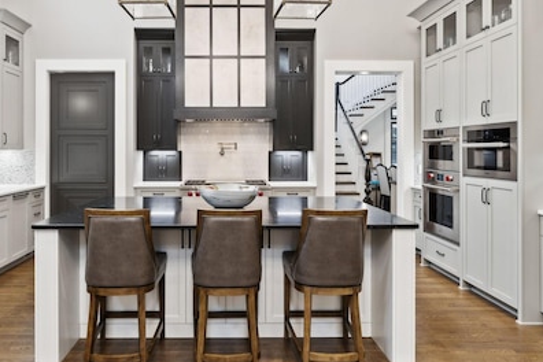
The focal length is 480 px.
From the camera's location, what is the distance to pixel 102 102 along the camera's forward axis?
231 inches

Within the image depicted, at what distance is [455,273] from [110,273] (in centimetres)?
348

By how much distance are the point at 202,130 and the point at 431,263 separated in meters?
3.15

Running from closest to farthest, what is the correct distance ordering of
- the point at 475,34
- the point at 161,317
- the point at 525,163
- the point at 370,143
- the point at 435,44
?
the point at 161,317
the point at 525,163
the point at 475,34
the point at 435,44
the point at 370,143

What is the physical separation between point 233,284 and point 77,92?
4249 millimetres

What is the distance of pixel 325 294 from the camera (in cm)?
274

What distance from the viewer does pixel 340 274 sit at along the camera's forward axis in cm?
273

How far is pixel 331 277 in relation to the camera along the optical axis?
2732 mm

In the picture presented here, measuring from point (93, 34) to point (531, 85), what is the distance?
4.76 metres

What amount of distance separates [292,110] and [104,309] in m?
3.66

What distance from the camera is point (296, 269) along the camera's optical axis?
2.78 metres

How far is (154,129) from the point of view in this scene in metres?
5.89

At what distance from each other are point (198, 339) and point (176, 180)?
367cm

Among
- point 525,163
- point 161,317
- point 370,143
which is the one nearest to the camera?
point 161,317

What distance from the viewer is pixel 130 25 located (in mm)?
5752

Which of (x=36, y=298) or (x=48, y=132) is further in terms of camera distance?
(x=48, y=132)

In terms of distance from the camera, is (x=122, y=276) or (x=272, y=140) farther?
(x=272, y=140)

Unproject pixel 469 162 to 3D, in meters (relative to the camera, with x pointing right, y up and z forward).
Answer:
(1.78, 0.18, 4.50)

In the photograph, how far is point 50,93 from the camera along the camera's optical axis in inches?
228

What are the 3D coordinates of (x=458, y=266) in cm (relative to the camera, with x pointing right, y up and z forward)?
(176, -80, 477)

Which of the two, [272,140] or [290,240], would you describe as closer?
[290,240]

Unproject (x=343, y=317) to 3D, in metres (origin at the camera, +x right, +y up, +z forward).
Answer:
(0.46, -0.89, 3.25)

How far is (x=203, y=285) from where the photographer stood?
2.69 metres
